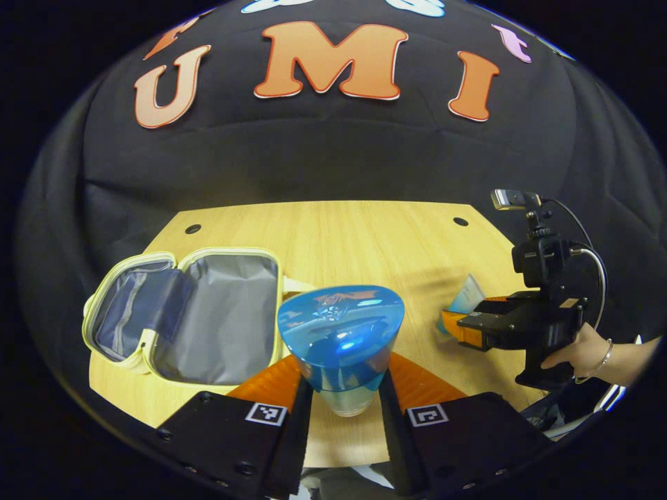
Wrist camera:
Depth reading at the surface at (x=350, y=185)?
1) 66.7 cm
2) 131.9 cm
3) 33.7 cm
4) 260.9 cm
1) 66.7 cm
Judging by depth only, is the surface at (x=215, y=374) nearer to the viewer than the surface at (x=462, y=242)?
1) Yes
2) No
1) Yes
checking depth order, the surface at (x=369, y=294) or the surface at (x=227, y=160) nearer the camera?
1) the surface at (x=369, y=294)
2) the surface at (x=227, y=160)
1) the surface at (x=369, y=294)
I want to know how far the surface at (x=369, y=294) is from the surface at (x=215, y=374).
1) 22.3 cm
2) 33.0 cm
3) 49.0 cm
2) 33.0 cm
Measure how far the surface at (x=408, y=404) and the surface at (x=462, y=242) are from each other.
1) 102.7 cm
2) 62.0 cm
2) 62.0 cm
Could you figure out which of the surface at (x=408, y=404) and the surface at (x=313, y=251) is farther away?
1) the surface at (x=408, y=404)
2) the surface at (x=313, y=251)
2) the surface at (x=313, y=251)
